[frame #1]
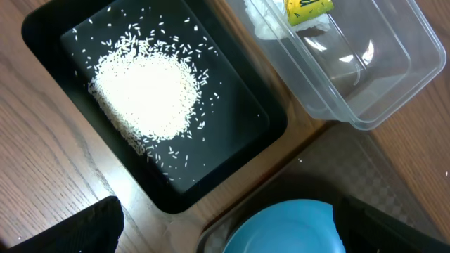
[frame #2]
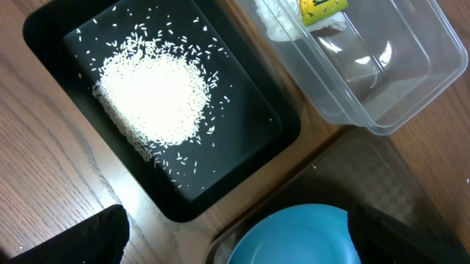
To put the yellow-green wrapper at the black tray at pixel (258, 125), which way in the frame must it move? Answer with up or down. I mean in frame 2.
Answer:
Down
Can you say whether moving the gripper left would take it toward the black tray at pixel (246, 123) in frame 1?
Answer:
No
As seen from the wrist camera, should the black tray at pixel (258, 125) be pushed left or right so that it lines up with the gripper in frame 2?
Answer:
Left
